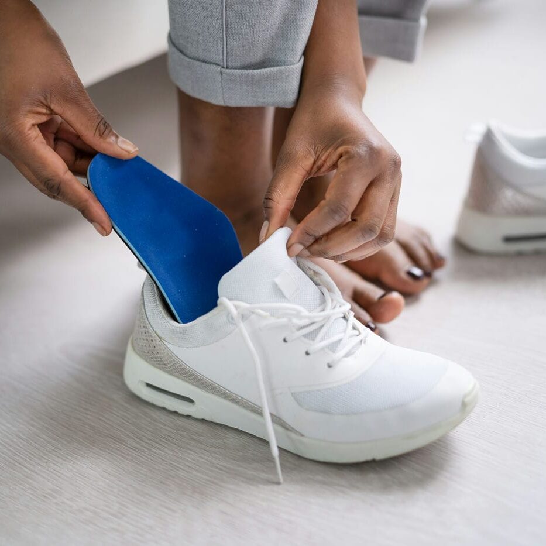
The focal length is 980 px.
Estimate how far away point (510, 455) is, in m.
0.720
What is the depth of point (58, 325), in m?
0.896
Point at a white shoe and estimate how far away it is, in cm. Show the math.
Location: (294, 365)
Edges: (138, 324), (469, 412)
Span in pixels = √((469 - 138)² + (412 - 324)²) = 342 px
Physical span ≈ 25.1 cm
Distance from the camera = focal length × physical span / span in pixels = 980 × 25.1 / 342 = 71.9 cm
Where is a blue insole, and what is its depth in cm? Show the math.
Location: (167, 231)
Edges: (101, 154), (217, 299)
Span in pixels = √((217 - 101)² + (299 - 154)²) = 186 px
Physical span ≈ 14.7 cm
Distance from the camera = focal length × physical span / span in pixels = 980 × 14.7 / 186 = 77.5 cm
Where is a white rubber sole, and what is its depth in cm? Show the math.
Location: (252, 421)
Edges: (126, 383), (454, 427)
Span in pixels = √((454 - 126)² + (427 - 383)²) = 331 px
Physical span ≈ 25.3 cm
Distance from the camera = focal length × physical span / span in pixels = 980 × 25.3 / 331 = 74.9 cm
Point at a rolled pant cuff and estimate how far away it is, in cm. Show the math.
Location: (234, 81)
Edges: (169, 73), (298, 91)
Span in pixels = √((298 - 169)² + (91 - 73)²) = 130 px
Physical span ≈ 10.6 cm
Distance from the camera = focal length × physical span / span in pixels = 980 × 10.6 / 130 = 79.9 cm
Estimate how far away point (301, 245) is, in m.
0.731
